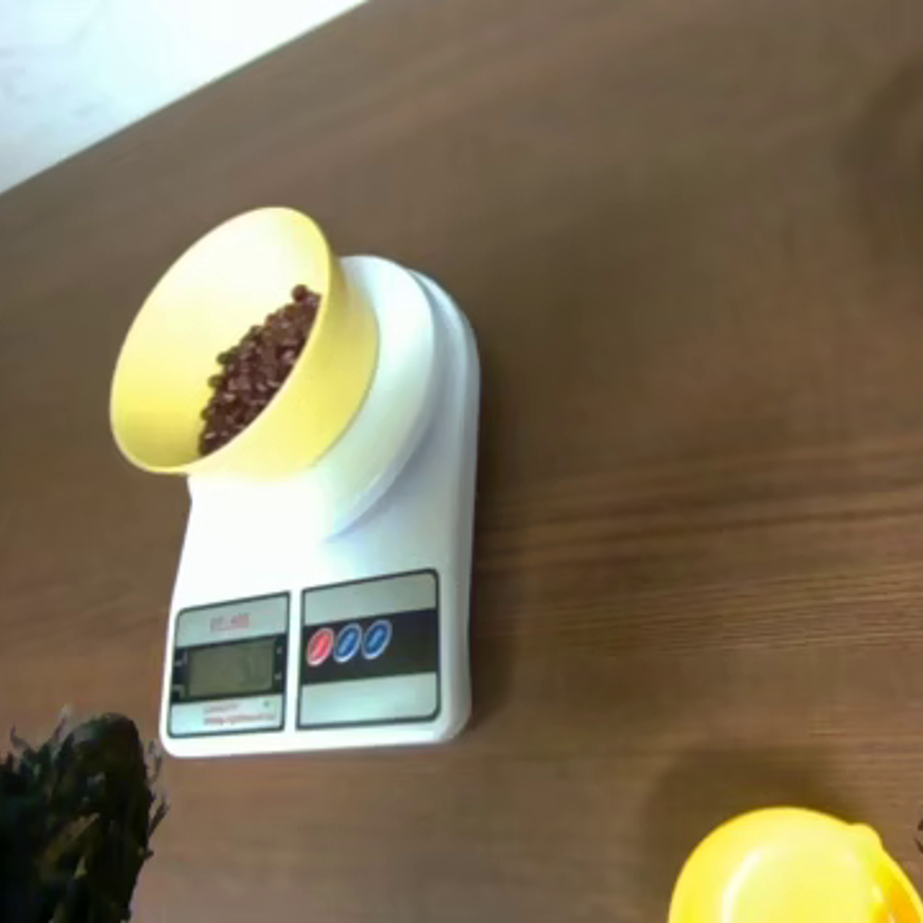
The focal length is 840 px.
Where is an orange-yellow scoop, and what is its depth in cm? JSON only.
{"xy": [790, 867], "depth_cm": 21.8}
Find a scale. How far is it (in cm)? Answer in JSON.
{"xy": [316, 631], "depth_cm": 33.3}
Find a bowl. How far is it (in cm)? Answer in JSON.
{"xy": [260, 255], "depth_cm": 36.7}
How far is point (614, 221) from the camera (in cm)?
37.6
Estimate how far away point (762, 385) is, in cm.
30.8
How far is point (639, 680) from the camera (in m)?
0.284
